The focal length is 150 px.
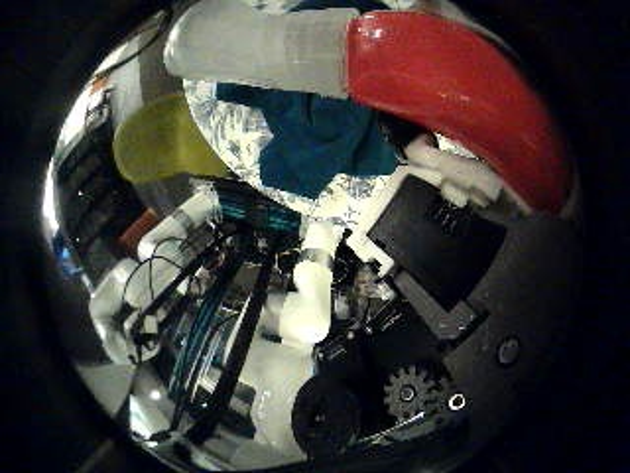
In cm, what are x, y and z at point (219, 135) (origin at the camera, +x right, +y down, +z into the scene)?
(-22.4, -23.3, 27.6)

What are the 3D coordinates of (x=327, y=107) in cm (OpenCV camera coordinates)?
(2.2, -19.2, 18.5)

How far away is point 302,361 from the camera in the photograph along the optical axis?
0.224 m

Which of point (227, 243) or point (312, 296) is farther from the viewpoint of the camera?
point (227, 243)

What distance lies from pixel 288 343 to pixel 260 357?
0.061 meters

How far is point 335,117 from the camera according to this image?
0.196 metres

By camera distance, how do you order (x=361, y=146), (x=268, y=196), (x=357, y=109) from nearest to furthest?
(x=357, y=109)
(x=361, y=146)
(x=268, y=196)

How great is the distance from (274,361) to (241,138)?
0.454 meters

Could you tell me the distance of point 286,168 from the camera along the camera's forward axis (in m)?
0.283

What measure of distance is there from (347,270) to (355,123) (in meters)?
1.295

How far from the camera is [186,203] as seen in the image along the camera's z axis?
409 mm

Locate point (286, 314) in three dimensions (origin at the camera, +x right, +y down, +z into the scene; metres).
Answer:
(-0.051, 0.154, 0.259)

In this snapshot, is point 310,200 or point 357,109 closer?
point 357,109

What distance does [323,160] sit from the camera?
0.846 ft

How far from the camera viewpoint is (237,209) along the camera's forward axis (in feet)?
1.669

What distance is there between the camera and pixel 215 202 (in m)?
0.490

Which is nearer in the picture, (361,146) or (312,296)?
(361,146)

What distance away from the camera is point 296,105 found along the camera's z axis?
7.52 inches

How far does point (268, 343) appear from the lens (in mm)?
236

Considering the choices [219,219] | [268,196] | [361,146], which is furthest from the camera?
[219,219]

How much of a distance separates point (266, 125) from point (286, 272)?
0.712 m

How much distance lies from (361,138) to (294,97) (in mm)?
133

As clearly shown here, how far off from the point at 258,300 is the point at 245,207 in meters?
0.355
